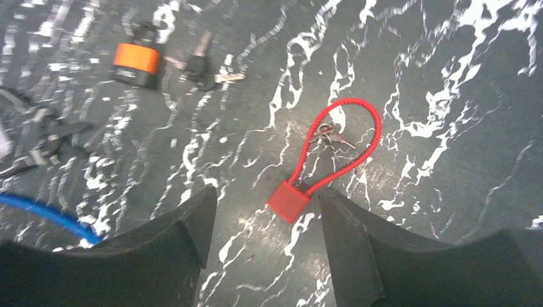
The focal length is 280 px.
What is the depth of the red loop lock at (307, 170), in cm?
27.4
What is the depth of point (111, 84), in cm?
32.6
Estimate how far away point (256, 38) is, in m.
0.291
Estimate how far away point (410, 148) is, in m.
0.266
